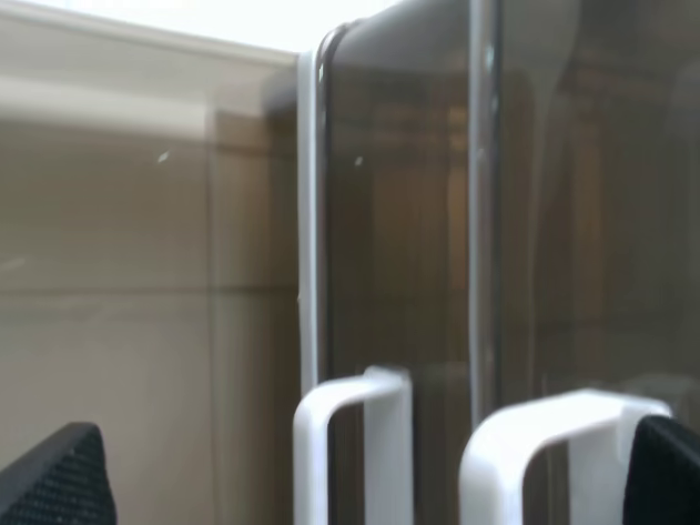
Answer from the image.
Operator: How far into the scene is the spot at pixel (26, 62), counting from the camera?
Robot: 27.0 centimetres
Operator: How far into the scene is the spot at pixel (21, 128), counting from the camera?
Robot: 27.5 centimetres
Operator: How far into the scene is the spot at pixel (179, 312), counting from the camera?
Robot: 31.5 centimetres
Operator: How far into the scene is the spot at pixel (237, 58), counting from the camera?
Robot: 31.4 centimetres
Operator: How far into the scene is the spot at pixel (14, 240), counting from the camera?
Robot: 27.7 centimetres
